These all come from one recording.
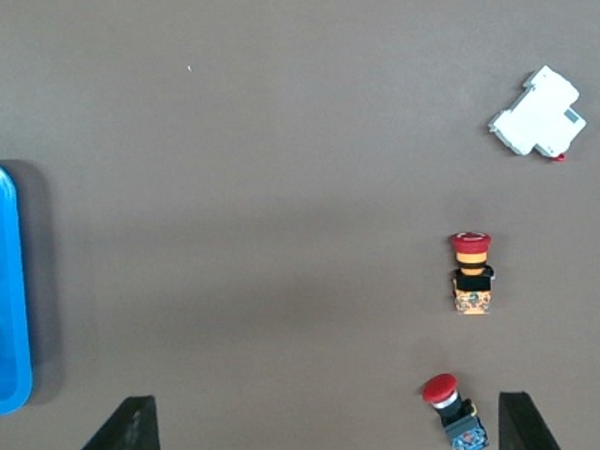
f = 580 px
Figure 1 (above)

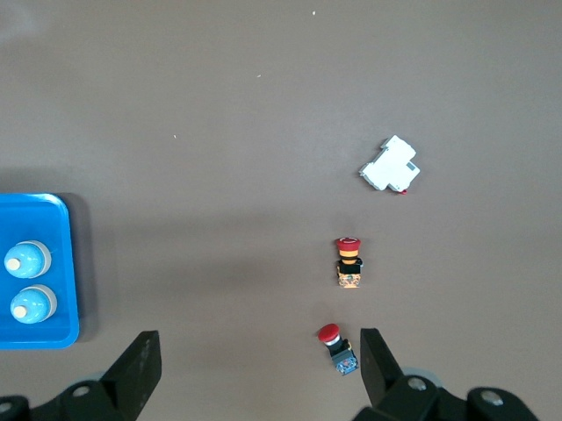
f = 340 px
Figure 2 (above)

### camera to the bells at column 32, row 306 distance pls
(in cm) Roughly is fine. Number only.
56

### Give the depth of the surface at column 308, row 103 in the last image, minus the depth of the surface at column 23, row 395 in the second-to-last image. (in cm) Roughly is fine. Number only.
-10

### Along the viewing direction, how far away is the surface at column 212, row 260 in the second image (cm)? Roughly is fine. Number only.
58

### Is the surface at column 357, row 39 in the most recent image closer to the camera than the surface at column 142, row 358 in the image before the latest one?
Yes.

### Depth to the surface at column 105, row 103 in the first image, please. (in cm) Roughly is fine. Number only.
61

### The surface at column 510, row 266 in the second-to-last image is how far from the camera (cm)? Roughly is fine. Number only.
57

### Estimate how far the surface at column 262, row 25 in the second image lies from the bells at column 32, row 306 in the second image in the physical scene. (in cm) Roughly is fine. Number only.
59

